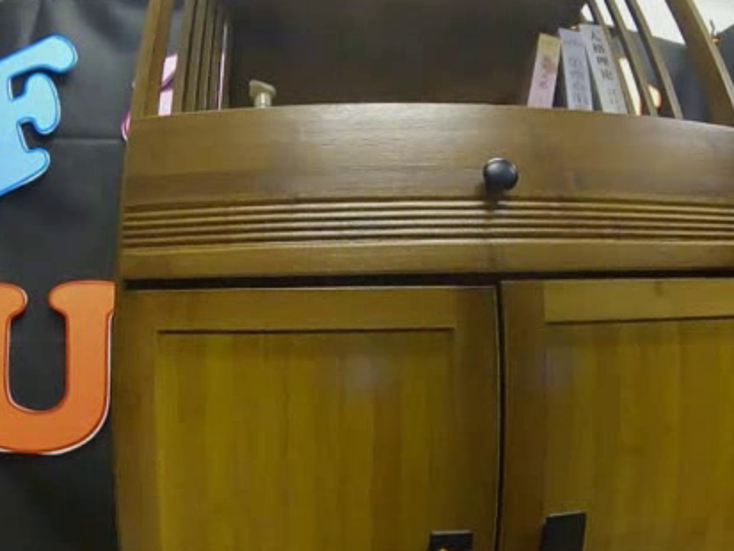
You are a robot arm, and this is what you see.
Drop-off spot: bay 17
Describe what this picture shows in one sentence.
A brown wooden cabinet stands against a dark backdrop with large colourful letters on the left.
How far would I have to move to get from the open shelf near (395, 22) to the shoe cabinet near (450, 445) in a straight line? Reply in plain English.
Close to 692 mm.
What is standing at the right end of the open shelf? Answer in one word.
Books
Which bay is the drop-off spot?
Bay 17
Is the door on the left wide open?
No, it is shut
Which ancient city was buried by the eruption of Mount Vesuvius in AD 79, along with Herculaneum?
Pompeii
